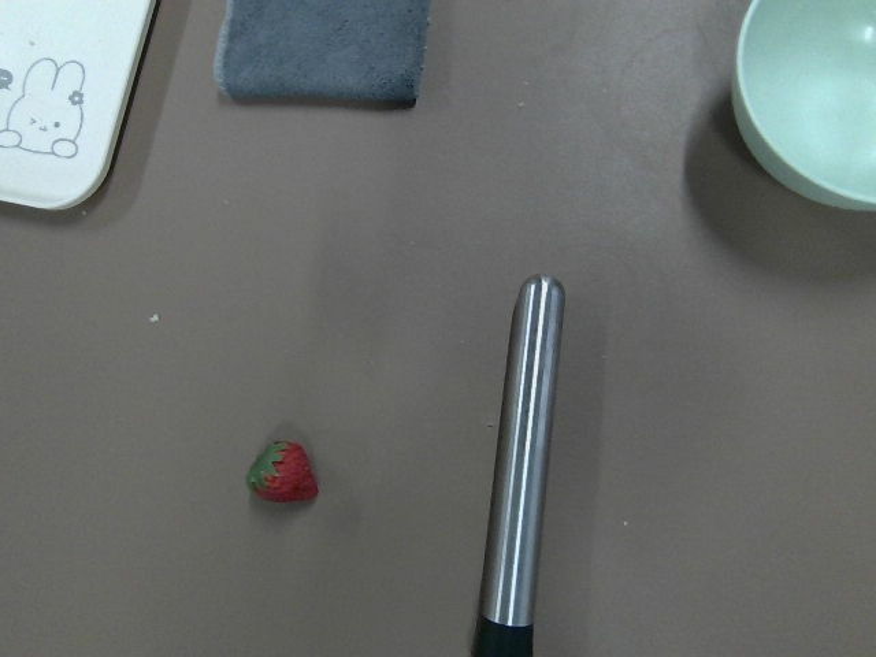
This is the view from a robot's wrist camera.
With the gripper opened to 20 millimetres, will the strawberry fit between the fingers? No.
